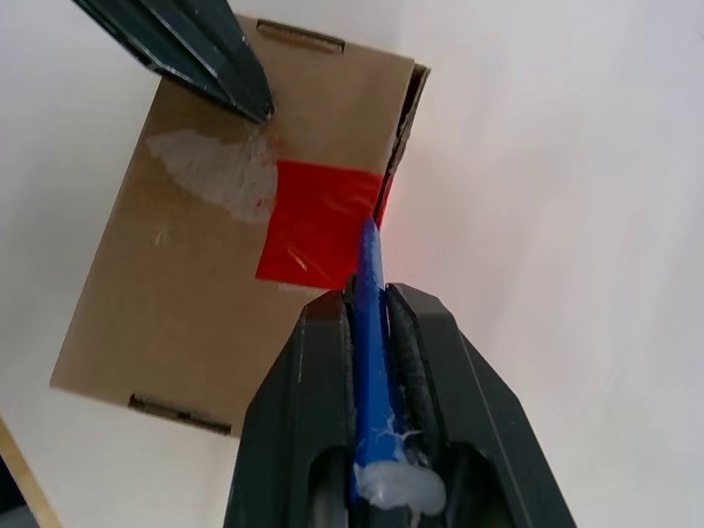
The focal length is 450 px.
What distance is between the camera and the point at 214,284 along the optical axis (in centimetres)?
13.2

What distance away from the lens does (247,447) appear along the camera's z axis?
0.192 ft

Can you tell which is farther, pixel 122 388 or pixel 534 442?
pixel 122 388

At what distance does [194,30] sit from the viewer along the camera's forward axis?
0.119 metres

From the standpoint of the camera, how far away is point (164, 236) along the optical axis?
13.3cm

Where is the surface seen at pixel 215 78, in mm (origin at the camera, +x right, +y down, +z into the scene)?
(-38, -52, 126)

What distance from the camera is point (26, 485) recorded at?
197 millimetres

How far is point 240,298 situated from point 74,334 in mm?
47

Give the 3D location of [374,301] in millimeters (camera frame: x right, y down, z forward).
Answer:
(4, 7, 83)

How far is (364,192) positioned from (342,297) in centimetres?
6.1

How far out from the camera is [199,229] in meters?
0.135

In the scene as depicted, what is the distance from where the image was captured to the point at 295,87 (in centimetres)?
14.5

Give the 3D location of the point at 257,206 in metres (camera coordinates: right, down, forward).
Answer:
(-0.029, -0.018, 0.138)

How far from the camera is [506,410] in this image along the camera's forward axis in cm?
6.2

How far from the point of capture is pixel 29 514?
0.654 ft

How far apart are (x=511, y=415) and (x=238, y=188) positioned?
4.14 inches

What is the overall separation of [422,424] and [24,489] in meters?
0.219

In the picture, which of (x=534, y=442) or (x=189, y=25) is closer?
(x=534, y=442)

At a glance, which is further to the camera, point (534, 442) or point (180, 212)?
point (180, 212)

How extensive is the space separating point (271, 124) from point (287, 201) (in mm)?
26

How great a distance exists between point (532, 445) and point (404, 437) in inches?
0.66
